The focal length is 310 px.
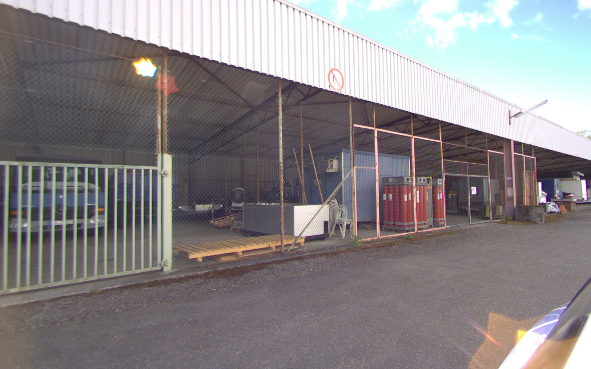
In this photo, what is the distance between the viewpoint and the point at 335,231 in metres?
10.3

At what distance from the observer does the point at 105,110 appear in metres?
12.2

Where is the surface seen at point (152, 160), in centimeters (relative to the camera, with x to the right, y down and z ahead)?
(-844, -120, 1852)

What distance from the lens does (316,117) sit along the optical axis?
49.7 feet

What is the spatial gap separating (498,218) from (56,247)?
17691 millimetres

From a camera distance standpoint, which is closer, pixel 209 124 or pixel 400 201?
pixel 400 201

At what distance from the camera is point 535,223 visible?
13177 mm

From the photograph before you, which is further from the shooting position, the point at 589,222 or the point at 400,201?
the point at 589,222

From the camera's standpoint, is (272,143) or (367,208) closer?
(367,208)

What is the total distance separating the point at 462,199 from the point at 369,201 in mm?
9472

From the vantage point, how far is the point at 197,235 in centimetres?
994

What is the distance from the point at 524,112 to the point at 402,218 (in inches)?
431

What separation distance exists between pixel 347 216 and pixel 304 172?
6.93 ft

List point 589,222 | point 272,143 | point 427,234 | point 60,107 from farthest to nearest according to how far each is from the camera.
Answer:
point 272,143 → point 589,222 → point 60,107 → point 427,234

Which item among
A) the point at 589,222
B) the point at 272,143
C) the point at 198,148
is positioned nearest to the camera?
the point at 589,222

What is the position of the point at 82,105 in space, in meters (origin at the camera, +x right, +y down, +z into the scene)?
(-8.03, -2.79, 11.72)

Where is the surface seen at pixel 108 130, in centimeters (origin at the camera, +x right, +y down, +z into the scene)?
(-878, -234, 1465)

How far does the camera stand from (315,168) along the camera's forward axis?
10.2 meters

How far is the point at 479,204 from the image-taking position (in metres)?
17.2

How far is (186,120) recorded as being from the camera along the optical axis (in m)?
14.1

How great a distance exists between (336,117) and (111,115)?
1031cm

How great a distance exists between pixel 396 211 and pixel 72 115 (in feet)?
44.5

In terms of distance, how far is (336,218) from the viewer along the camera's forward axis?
30.6 feet
